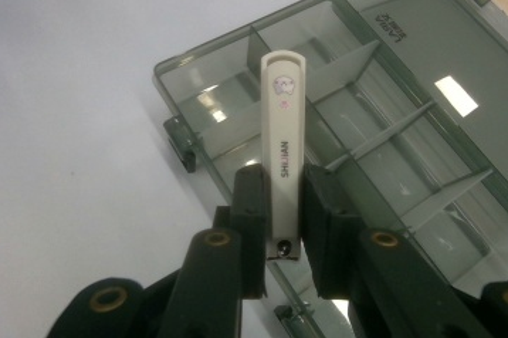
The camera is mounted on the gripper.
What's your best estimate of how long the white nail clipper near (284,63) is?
Lengthwise, the white nail clipper near (284,63) comes in at around 5.9 cm.
